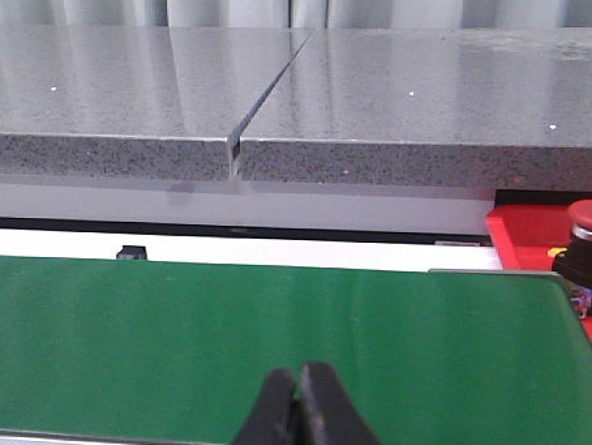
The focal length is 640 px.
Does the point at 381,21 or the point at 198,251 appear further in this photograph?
the point at 381,21

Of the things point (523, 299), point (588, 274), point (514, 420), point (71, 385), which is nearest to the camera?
point (514, 420)

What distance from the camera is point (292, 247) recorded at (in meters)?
0.571

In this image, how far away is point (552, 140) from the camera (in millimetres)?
520

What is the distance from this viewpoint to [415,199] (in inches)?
21.84

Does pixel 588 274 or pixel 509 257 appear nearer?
pixel 588 274

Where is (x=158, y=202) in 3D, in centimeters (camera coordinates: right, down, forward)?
(-12.6, -1.8, 58.9)

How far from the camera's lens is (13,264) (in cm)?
39.9

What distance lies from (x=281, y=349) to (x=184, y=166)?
277 millimetres

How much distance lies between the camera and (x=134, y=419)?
0.273m

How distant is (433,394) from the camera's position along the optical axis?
285mm

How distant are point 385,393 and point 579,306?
228mm

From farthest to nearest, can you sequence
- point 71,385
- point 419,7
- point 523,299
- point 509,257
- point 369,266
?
point 419,7 > point 369,266 > point 509,257 > point 523,299 > point 71,385

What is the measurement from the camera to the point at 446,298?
0.356 m

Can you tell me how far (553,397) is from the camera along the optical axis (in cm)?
28.3

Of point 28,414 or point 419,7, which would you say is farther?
point 419,7

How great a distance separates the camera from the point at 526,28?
110.5 cm

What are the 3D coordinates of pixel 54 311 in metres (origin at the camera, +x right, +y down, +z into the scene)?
(-0.132, 0.048, 0.349)

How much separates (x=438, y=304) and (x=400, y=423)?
97mm

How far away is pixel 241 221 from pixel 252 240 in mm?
22

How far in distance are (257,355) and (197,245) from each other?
0.278m

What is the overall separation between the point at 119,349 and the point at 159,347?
20 millimetres

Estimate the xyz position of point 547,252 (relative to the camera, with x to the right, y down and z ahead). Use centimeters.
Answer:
(21.2, 2.5, 54.5)
